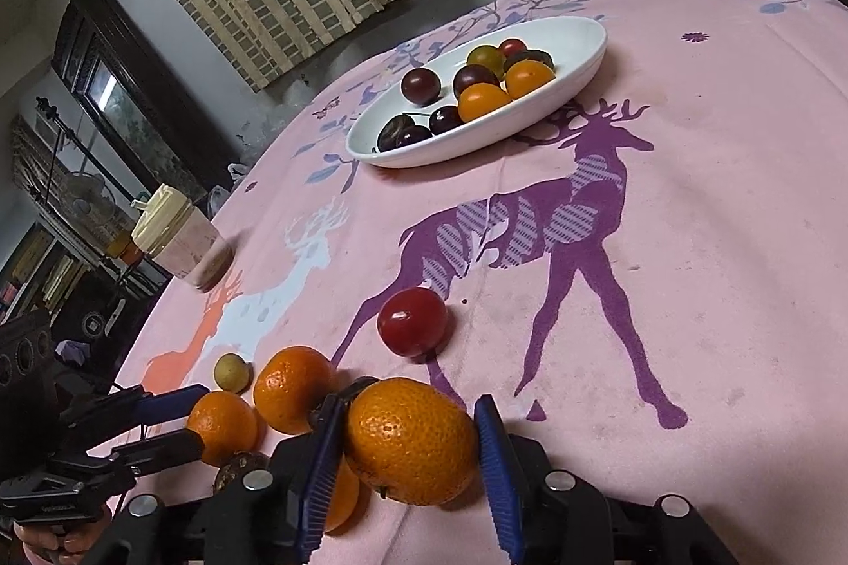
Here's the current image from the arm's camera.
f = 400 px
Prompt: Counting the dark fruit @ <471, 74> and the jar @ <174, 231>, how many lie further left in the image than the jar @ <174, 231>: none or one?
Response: none

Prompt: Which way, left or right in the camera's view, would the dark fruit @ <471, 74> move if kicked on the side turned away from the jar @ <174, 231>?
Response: left

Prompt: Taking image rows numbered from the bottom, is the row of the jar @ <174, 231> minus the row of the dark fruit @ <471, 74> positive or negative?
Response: negative

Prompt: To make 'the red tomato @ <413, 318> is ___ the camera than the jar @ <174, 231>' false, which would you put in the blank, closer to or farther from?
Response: farther from

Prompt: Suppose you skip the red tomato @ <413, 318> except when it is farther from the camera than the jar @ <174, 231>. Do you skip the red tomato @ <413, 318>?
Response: yes

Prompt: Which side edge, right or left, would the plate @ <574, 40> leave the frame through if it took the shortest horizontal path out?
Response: right

